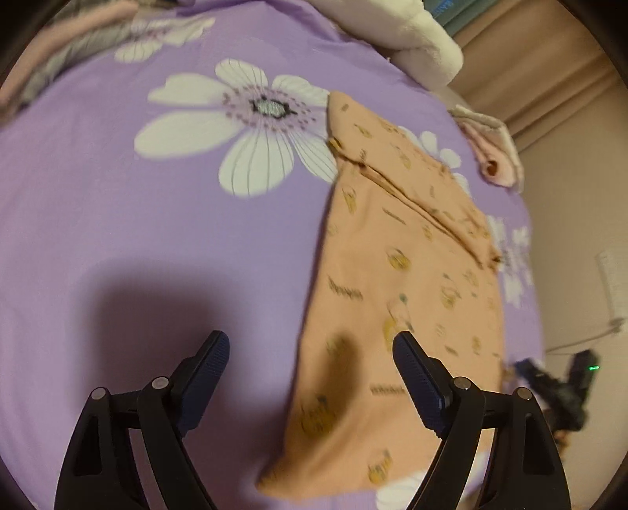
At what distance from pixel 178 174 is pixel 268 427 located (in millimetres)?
167

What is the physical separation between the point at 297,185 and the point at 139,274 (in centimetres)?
13.4

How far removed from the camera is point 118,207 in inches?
4.27

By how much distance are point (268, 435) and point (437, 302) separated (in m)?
0.198

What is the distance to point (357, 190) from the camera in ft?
0.700

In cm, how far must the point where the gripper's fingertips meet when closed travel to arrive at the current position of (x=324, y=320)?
1.9

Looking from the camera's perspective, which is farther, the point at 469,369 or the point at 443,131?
the point at 443,131

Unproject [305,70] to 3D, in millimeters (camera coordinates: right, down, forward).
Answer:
(-12, -313, 286)

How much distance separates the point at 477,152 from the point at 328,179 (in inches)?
21.71

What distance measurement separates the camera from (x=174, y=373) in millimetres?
74

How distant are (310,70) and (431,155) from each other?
0.278 metres

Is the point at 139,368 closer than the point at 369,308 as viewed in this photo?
Yes

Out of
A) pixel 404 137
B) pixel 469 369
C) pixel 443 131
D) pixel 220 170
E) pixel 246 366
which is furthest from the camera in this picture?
pixel 443 131

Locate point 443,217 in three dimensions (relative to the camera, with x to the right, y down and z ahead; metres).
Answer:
(0.189, -0.075, 0.308)

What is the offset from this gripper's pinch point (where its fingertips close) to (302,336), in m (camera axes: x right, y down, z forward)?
(-0.006, 0.005, 0.012)

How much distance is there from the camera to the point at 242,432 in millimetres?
103

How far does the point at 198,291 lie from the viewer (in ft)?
0.399

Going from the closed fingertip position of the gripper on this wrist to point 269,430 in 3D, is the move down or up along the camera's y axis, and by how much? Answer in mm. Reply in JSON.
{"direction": "down", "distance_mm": 54}

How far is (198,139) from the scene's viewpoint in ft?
0.507

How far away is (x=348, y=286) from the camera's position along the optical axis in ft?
0.548

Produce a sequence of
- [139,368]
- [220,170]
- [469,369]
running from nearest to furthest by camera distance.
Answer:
[139,368]
[220,170]
[469,369]

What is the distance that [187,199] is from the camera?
0.445 feet

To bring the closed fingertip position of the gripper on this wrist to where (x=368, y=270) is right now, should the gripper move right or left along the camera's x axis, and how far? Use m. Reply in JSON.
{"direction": "right", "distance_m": 0.043}

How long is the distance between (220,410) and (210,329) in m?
0.044

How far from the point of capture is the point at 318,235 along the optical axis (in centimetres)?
17.9

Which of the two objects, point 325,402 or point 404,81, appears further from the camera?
point 404,81

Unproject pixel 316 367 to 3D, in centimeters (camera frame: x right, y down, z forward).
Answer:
(0.2, 5.7, 13.3)
